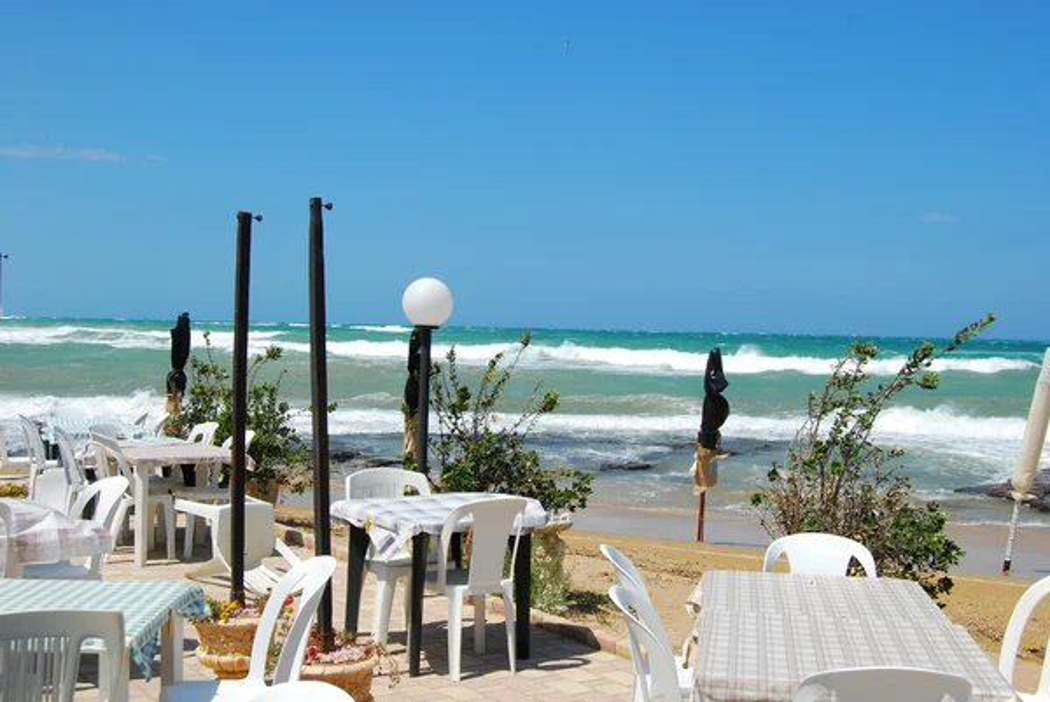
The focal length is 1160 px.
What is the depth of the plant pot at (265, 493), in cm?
931.2
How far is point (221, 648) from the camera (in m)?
4.41
